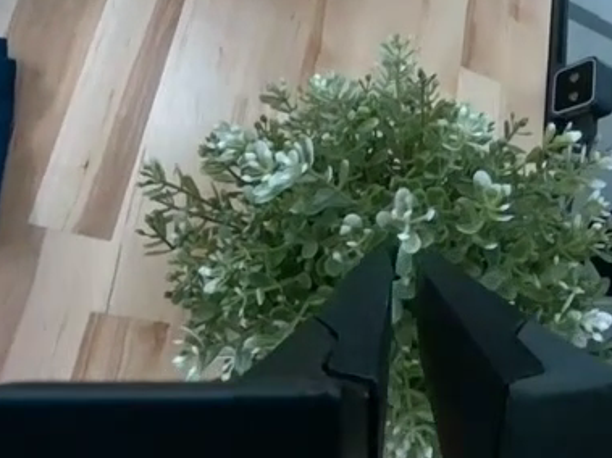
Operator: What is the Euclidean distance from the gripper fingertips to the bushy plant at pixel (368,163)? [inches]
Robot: About 3.1 in from the bushy plant at pixel (368,163).
